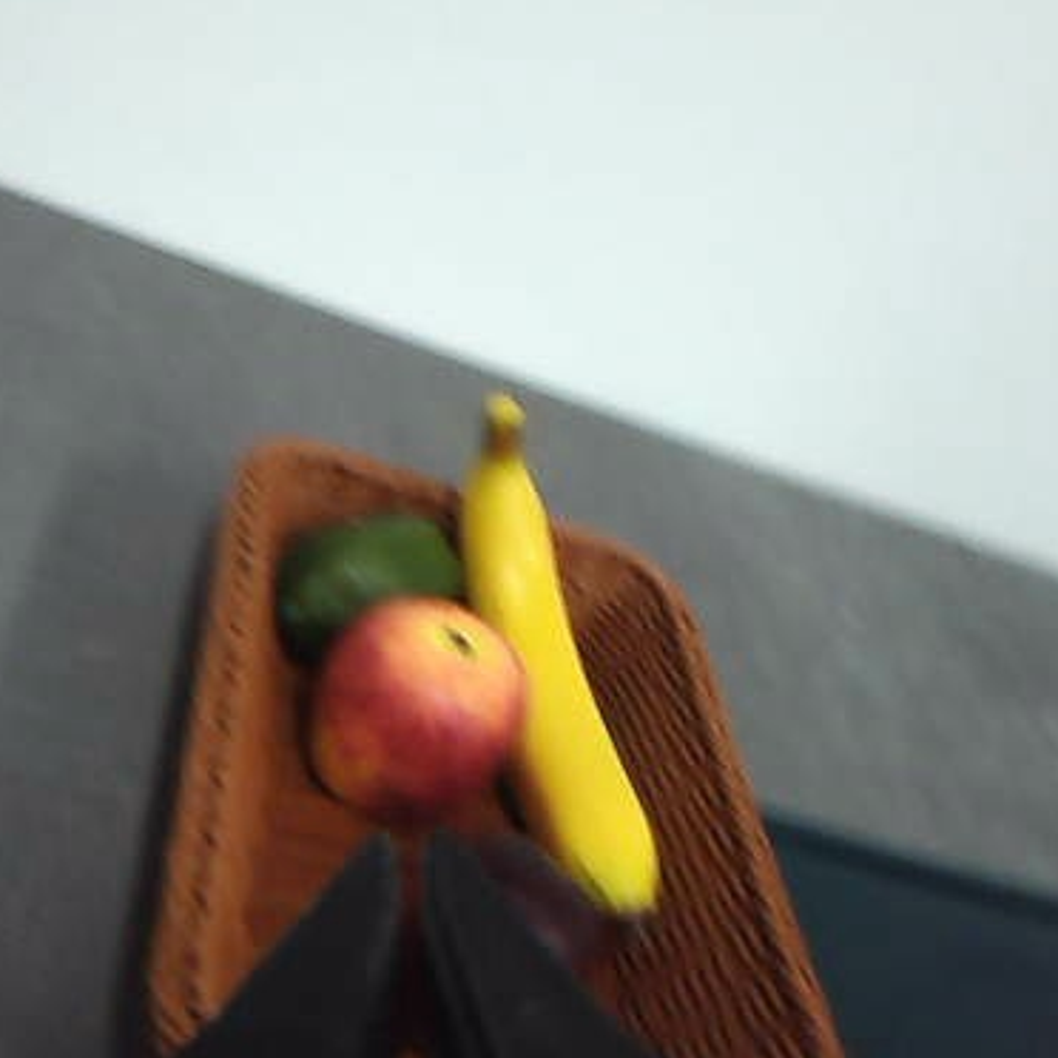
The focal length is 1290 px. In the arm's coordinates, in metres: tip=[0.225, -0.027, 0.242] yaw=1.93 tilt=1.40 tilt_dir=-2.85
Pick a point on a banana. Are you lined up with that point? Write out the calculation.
Banana: pixel (581, 809)
Where the gripper would land if lowered straight down: below the image
Error right in the image: about 0.125 m
Error up in the image: about 0.233 m
Image right, in the arm's axes = (cos(yaw), sin(yaw)) = (cos(1.93), sin(1.93)) = (-0.352, 0.936)
Image up, in the arm's axes = (-sin(yaw), cos(yaw)) = (-0.936, -0.352)
Move = error right * image right + error up * image up = 0.125 * (-0.352, 0.936) + 0.233 * (-0.936, -0.352) = (-0.262, 0.035) m
New position = tip + move = (0.225, -0.027) + (-0.262, 0.035) = (-0.037, 0.008) m
Length of the move = sqrt((-0.262)^2 + 0.035^2) = 0.264 m
Lined up (within 0.02 m)? 0.264 >= 0.02, so no
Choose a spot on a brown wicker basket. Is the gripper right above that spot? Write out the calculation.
Brown wicker basket: pixel (715, 985)
Where the gripper would land if lowered straight down: below the image
Error right in the image: about 0.170 m
Error up in the image: about 0.184 m
Image right, in the arm's axes = (cos(yaw), sin(yaw)) = (cos(1.93), sin(1.93)) = (-0.352, 0.936)
Image up, in the arm's axes = (-sin(yaw), cos(yaw)) = (-0.936, -0.352)
Move = error right * image right + error up * image up = 0.170 * (-0.352, 0.936) + 0.184 * (-0.936, -0.352) = (-0.232, 0.094) m
New position = tip + move = (0.225, -0.027) + (-0.232, 0.094) = (-0.007, 0.067) m
Length of the move = sqrt((-0.232)^2 + 0.094^2) = 0.250 m
Lined up (within 0.02 m)? 0.250 >= 0.02, so no
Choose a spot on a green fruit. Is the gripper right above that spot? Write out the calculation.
Green fruit: pixel (348, 567)
Where the gripper would land if lowered straight down: below the image
Error right in the image: about 0.032 m
Error up in the image: about 0.302 m
Image right, in the arm's axes = (cos(yaw), sin(yaw)) = (cos(1.93), sin(1.93)) = (-0.352, 0.936)
Image up, in the arm's axes = (-sin(yaw), cos(yaw)) = (-0.936, -0.352)
Move = error right * image right + error up * image up = 0.032 * (-0.352, 0.936) + 0.302 * (-0.936, -0.352) = (-0.294, -0.076) m
New position = tip + move = (0.225, -0.027) + (-0.294, -0.076) = (-0.069, -0.103) m
Length of the move = sqrt((-0.294)^2 + (-0.076)^2) = 0.304 m
Lined up (within 0.02 m)? 0.304 >= 0.02, so no
